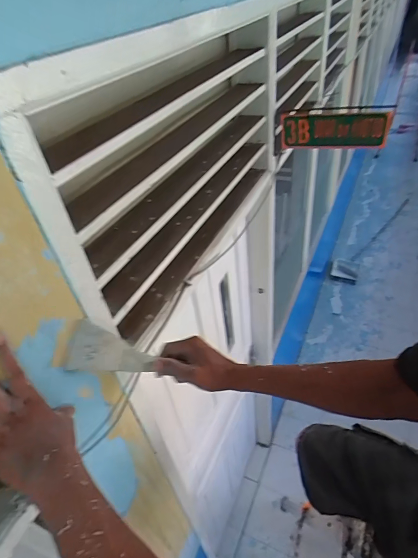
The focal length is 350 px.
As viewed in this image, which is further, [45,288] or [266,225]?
[266,225]

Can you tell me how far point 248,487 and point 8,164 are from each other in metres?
2.719

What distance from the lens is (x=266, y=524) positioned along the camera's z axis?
2.352m

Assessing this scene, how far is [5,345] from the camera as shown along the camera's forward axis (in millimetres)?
377

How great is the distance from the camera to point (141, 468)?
0.750m

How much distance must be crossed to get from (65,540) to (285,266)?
97.23 inches

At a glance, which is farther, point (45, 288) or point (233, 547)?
point (233, 547)

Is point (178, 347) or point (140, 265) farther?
point (140, 265)

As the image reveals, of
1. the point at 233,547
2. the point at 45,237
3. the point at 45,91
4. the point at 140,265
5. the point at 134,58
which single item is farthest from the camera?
the point at 233,547

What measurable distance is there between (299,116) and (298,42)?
1.680 feet

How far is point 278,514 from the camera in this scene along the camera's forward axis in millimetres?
2352

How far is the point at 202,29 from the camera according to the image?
23.95 inches

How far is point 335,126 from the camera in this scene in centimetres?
104.8

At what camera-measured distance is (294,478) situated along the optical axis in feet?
8.038

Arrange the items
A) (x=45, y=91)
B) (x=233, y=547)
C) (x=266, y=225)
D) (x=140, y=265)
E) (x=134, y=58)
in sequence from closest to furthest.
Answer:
(x=45, y=91) < (x=134, y=58) < (x=140, y=265) < (x=266, y=225) < (x=233, y=547)

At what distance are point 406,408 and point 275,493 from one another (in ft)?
7.845

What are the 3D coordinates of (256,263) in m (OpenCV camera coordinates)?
(0.197, -0.066, 1.453)

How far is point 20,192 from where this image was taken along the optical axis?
0.372 meters

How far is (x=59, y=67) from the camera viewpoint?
0.375 m

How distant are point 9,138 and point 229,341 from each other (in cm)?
132.4

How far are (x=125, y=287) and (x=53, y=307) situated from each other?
21.2 centimetres

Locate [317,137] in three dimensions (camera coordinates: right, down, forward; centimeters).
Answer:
(33.6, -43.6, 108.0)

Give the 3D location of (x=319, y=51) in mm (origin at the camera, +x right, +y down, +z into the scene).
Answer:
(501, -1029, 1589)
